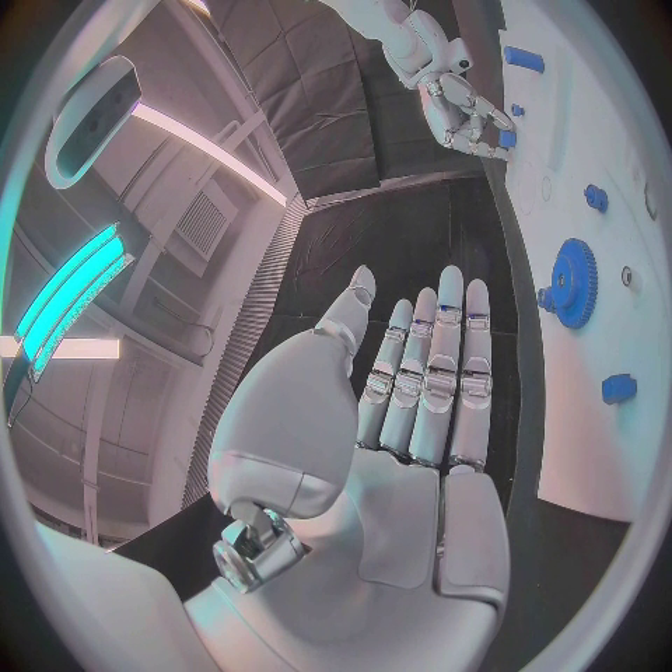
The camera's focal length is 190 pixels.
The depth of pixel column 189, row 252 is 1.58 m.
Depth-wise, of pixel column 294, row 164 and pixel column 268, row 156, the nearer is pixel column 294, row 164.
The camera's distance to pixel column 322, row 269 comes out to 1.13 m.
The estimated depth of pixel column 503, row 282 from the camera is 0.56 m.
The depth at pixel column 188, row 202 is 1.37 m.
